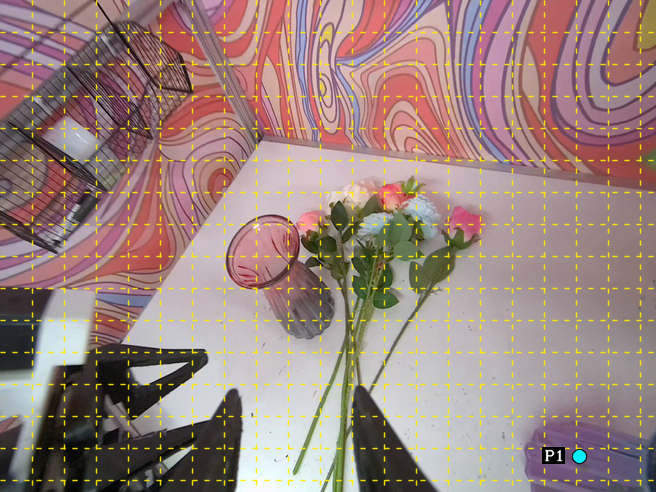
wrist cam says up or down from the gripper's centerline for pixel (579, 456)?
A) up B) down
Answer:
B) down
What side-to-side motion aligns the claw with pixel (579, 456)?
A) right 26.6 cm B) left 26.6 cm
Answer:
A) right 26.6 cm
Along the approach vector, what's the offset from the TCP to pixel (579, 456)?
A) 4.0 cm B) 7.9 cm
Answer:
B) 7.9 cm
